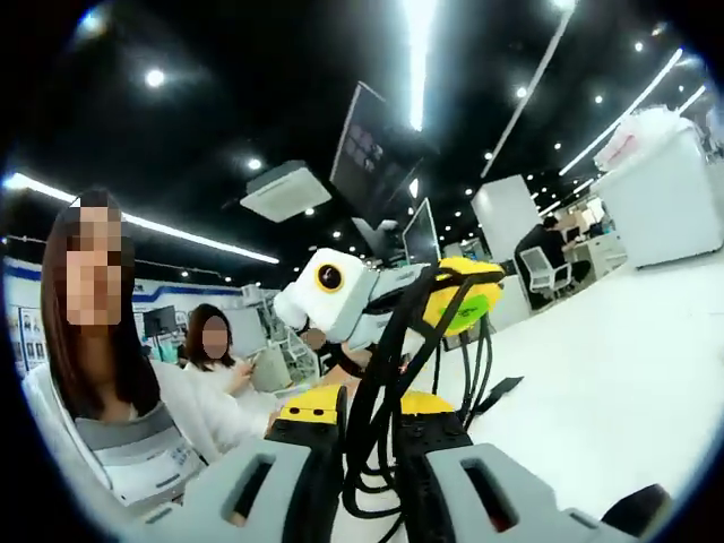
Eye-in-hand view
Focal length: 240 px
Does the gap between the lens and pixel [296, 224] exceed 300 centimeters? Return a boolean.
true
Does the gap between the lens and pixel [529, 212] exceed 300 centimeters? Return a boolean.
true
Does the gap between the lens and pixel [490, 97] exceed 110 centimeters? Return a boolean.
true
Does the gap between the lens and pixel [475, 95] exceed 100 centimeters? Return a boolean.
true
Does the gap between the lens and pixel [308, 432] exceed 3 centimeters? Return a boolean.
true
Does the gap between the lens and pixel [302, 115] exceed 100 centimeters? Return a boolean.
true
